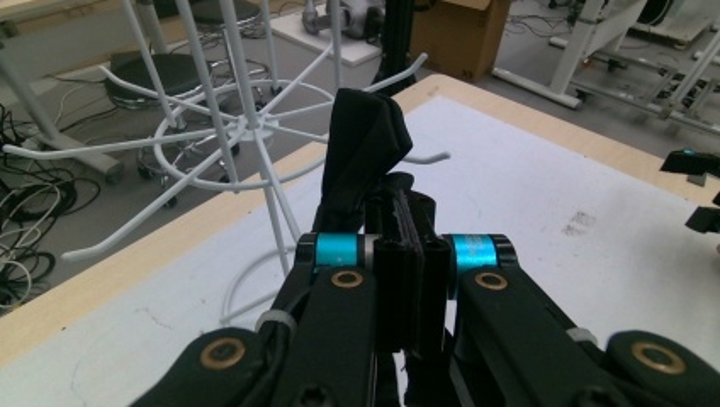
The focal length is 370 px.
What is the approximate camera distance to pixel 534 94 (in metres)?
1.991

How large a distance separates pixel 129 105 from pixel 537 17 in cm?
299.0

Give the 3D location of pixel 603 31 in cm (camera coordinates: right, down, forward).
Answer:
(122.0, -85.3, 181.1)

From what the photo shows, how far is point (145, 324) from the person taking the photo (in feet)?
1.073

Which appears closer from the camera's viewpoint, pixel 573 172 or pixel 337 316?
pixel 337 316

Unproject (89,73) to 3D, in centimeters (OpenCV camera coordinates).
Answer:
(-150.2, -72.0, 203.2)

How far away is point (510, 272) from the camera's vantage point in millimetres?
81

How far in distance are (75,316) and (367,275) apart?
0.403 m

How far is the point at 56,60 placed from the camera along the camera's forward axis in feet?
4.724

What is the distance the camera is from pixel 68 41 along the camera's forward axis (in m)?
1.445

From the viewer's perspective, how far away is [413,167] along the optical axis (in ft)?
1.637

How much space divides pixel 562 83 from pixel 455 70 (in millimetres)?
559

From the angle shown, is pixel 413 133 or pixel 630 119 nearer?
pixel 413 133

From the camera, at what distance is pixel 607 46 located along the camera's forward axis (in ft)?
7.239

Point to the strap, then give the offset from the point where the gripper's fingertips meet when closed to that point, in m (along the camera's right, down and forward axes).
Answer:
(360,153), offset (-0.010, -0.023, 0.012)

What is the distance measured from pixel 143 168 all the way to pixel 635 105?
223.0cm

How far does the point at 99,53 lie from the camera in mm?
1544

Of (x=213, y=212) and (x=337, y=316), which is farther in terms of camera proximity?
(x=213, y=212)
